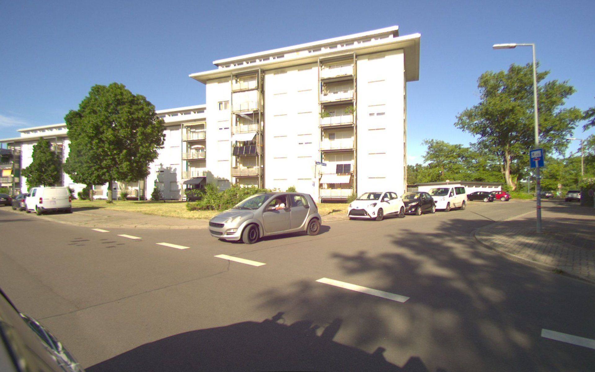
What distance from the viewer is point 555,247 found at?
7691 mm

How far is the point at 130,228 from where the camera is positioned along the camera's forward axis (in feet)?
40.3

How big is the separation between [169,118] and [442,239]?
50.6 meters

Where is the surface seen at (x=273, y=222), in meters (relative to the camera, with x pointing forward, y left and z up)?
(9.19, 0.57, -1.08)

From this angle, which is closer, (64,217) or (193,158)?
(64,217)

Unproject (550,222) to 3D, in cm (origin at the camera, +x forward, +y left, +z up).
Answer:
(1419, -1184, -166)

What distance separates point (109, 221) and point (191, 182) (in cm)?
3154

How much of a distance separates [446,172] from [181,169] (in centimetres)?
5060

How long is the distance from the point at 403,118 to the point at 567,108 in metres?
39.8

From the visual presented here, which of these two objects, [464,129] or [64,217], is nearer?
[64,217]

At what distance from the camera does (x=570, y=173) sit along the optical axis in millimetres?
67220

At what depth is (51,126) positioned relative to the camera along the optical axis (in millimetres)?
63391

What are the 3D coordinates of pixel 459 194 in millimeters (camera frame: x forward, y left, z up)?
(23857, -12829, -694)

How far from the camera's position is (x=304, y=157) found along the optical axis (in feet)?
129

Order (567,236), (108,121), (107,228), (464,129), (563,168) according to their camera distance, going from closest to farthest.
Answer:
(567,236) → (107,228) → (108,121) → (464,129) → (563,168)

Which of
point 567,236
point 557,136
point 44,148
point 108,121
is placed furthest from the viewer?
point 557,136

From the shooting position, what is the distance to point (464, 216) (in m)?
18.2

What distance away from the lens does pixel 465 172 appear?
5898cm

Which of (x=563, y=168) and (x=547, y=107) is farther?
(x=563, y=168)

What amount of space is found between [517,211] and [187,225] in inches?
937

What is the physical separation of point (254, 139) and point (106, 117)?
54.0 ft

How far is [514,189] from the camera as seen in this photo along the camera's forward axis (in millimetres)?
55801

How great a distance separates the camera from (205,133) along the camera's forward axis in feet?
148
